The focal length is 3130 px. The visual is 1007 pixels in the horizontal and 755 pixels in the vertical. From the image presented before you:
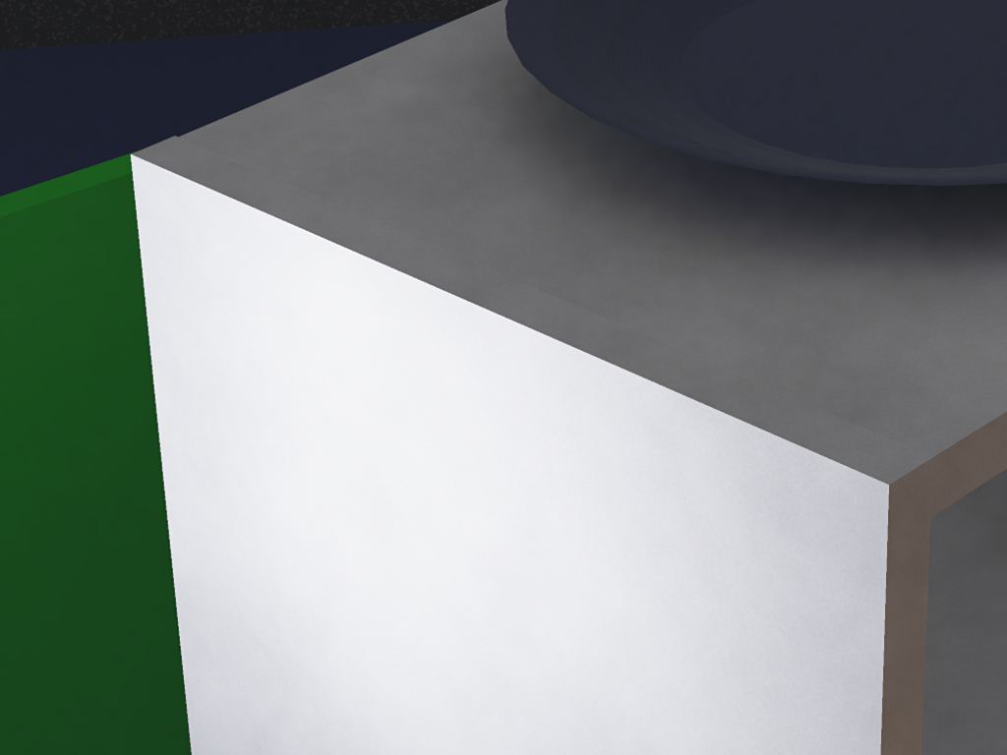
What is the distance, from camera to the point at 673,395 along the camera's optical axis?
2.453 ft

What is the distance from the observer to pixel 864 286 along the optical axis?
2.596 feet

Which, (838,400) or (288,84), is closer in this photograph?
(838,400)

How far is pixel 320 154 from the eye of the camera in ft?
2.85

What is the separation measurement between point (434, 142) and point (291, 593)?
0.449 ft

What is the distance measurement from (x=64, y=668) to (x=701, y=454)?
0.96 meters

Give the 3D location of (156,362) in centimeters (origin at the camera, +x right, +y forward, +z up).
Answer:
(-10.0, 90.4, 0.4)

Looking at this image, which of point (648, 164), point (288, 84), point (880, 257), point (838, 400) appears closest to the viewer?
point (838, 400)

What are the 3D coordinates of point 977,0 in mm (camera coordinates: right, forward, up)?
(143, 940, 113)

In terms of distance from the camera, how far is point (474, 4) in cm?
383.4

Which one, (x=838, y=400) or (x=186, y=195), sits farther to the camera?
(x=186, y=195)

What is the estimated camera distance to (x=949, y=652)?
0.92 meters

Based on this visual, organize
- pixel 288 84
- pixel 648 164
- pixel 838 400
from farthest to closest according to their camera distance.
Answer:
1. pixel 288 84
2. pixel 648 164
3. pixel 838 400

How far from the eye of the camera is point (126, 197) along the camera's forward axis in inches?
61.69

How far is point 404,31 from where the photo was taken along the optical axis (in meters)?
3.81

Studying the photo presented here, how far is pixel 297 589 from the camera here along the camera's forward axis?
896 millimetres

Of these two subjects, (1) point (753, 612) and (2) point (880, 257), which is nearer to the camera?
(1) point (753, 612)

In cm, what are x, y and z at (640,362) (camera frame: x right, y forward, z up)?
(3.3, 76.0, 0.4)

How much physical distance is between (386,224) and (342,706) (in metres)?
0.15

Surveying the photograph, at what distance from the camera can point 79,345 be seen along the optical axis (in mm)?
1584

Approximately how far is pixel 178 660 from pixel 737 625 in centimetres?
97.7

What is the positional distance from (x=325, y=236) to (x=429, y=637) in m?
0.12

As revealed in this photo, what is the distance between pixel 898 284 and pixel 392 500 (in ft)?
0.50
